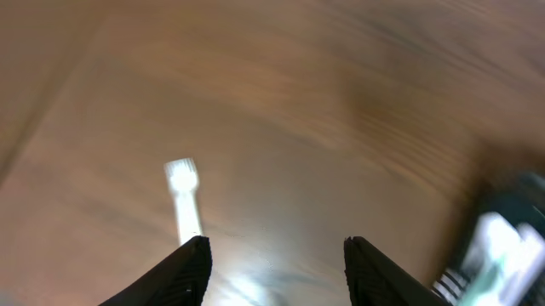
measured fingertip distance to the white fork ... 384 millimeters
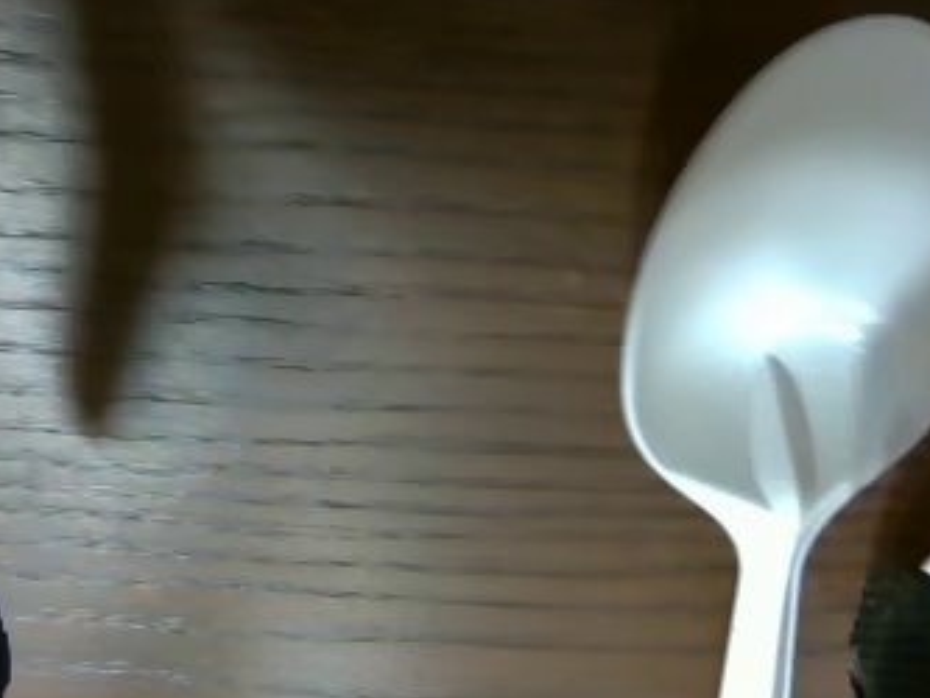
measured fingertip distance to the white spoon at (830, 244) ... 59 millimeters
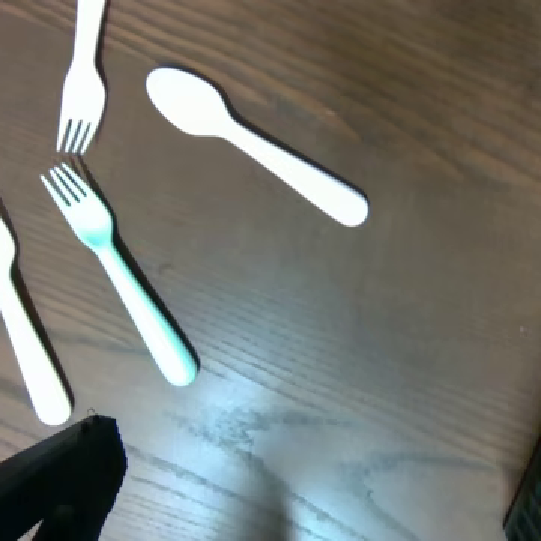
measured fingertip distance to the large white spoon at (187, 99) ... 277 millimeters
